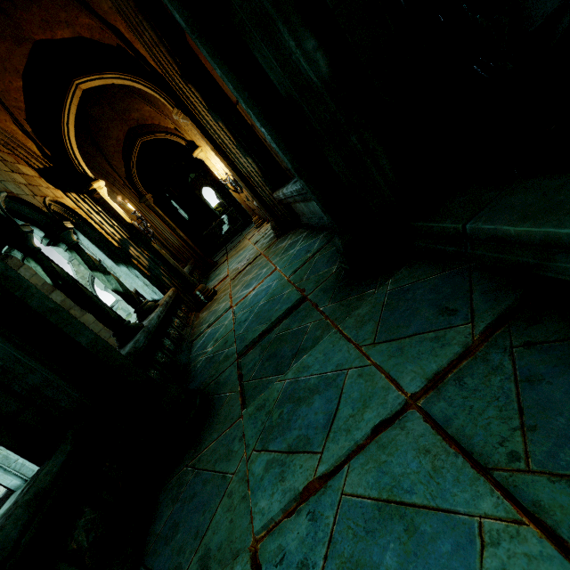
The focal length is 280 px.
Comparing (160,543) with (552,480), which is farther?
(160,543)

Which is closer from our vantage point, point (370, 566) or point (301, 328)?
point (370, 566)

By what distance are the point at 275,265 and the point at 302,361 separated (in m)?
2.92

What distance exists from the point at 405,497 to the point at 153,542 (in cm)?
171

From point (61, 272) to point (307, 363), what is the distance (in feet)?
11.2

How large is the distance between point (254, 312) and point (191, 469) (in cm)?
192

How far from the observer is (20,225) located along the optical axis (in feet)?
10.9

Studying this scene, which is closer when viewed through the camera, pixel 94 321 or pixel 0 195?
pixel 0 195

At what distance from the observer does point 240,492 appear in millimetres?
1648

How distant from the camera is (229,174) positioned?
9531 mm

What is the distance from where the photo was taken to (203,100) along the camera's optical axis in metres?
5.28

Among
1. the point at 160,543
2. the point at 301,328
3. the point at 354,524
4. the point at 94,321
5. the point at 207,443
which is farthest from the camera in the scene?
the point at 94,321

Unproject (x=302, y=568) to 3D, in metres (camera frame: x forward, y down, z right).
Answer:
(1.14, 1.13, 0.07)

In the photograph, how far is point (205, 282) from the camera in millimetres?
9047

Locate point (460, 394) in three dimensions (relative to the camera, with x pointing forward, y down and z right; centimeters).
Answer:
(126, 48, 78)

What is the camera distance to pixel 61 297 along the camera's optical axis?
31.0ft

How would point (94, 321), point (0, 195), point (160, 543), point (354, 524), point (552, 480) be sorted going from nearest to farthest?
point (552, 480)
point (354, 524)
point (160, 543)
point (0, 195)
point (94, 321)

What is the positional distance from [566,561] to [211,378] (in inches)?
113

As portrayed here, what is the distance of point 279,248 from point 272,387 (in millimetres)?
3935

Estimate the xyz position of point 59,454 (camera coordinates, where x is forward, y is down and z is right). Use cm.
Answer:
(183, 109, -145)

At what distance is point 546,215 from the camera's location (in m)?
1.38

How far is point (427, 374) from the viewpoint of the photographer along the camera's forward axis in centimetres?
136

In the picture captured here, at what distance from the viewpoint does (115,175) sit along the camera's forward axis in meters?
8.91
